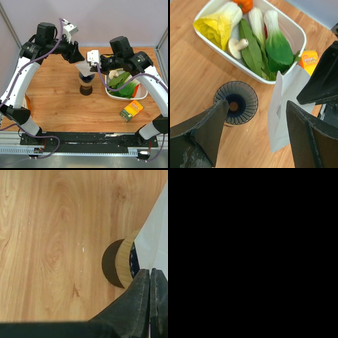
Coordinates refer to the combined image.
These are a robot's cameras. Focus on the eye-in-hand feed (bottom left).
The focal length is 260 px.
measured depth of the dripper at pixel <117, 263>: 0.34 m
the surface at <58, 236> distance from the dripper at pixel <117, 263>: 0.17 m
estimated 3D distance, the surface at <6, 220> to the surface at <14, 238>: 0.03 m
